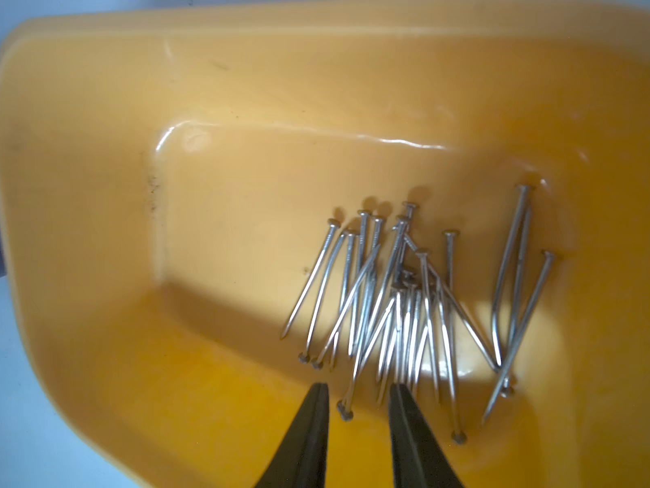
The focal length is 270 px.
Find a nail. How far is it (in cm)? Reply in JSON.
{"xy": [549, 255], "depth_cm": 10.0}
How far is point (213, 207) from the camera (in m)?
0.155
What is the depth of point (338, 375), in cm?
14.6
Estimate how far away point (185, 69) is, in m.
0.110
